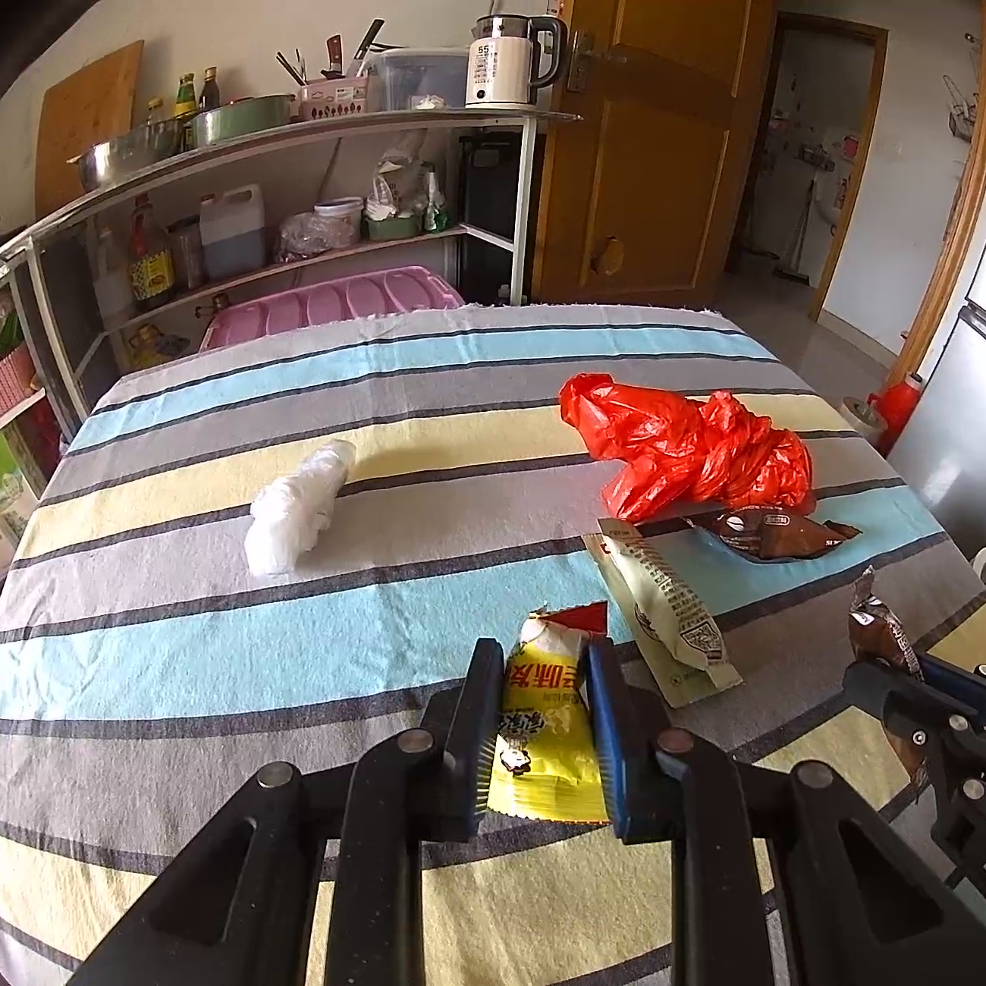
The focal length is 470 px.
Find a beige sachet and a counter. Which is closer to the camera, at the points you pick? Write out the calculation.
Beige sachet: pixel (667, 607), depth ~ 15.9 cm
Counter: pixel (174, 653), depth ~ 13.3 cm
Comparison: 13.3 < 15.9
Answer: counter
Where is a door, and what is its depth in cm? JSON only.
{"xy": [652, 167], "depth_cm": 99.5}
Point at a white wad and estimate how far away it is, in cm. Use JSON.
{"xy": [292, 513], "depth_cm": 15.8}
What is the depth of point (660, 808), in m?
0.067
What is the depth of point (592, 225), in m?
1.063
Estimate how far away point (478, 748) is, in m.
0.079
